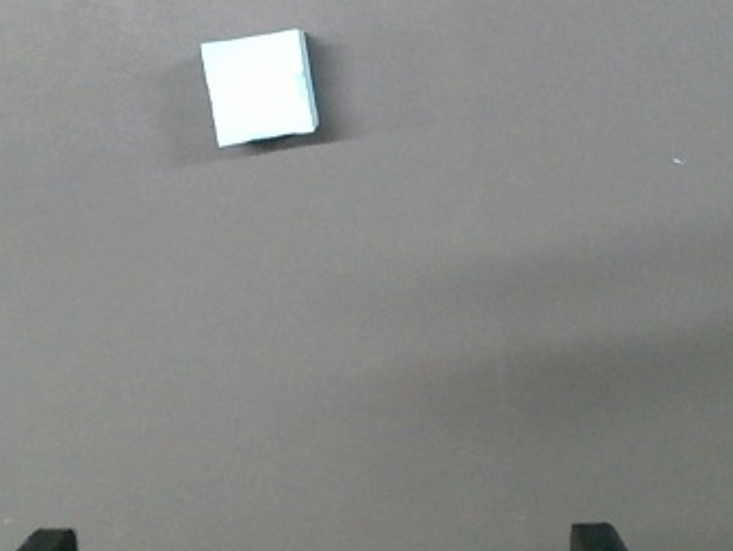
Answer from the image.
<question>depth of the spot at pixel (465, 120)
Measure in m.</question>
<answer>The depth is 0.560 m.</answer>
<question>Work out how far the spot at pixel (248, 378) is from the camera's viewpoint. Measure in m.</question>
<answer>The spot at pixel (248, 378) sits about 0.604 m away.</answer>
<question>Checking: how far is the spot at pixel (695, 250) from my camera right now? Measure in m.</question>
<answer>0.580 m or so.</answer>
<question>What's the distance between the spot at pixel (248, 378) and the spot at pixel (586, 398)? Measure in m.</question>
<answer>roughly 0.244 m</answer>
<question>Quick one: depth of the spot at pixel (207, 495)? Measure in m.</question>
<answer>Depth: 0.627 m.</answer>
<question>What depth does the camera see the spot at pixel (586, 398) at? Measure in m.</question>
<answer>About 0.607 m from the camera.</answer>
<question>Depth to the spot at pixel (317, 40), please. Measure in m.</question>
<answer>Its depth is about 0.549 m.</answer>
